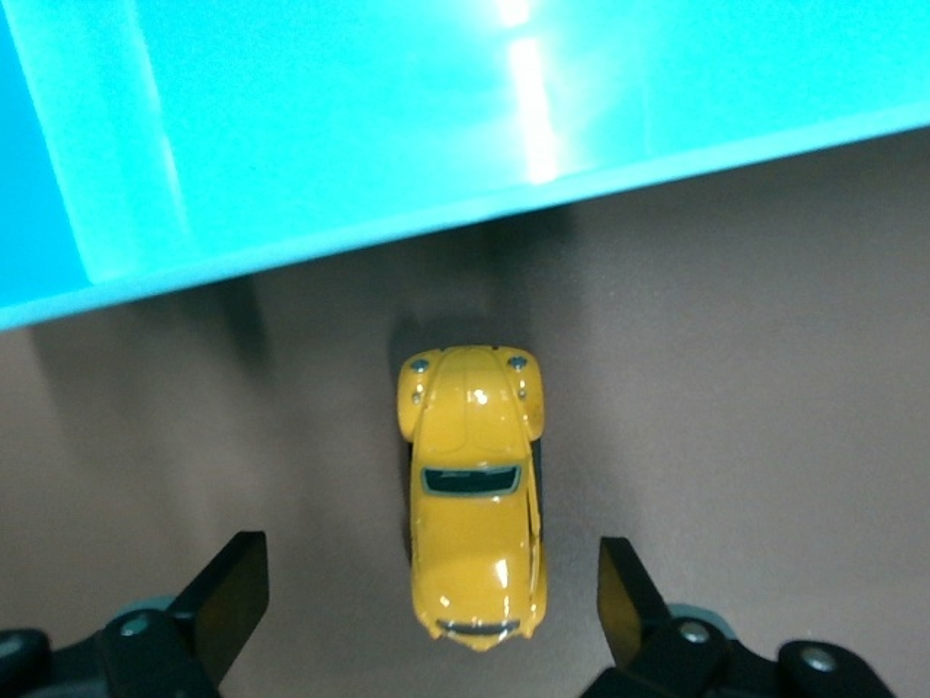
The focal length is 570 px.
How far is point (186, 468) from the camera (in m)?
0.208
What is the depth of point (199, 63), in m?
0.187
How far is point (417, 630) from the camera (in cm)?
21.5
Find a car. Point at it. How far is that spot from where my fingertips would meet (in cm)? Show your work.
Where the fingertips would meet: pixel (434, 568), depth ≈ 16.4 cm
Car: pixel (472, 487), depth ≈ 17.2 cm
Ahead = object depth − fingertip depth = 17.2 − 16.4 = 0.8 cm
Right of the fingertips ≈ 1.1 cm
Down from the fingertips ≈ -2.2 cm
Total distance = √(ahead² + right² + down²) = √(0.8² + 1.1² + (-2.2)²) = 2.6 cm
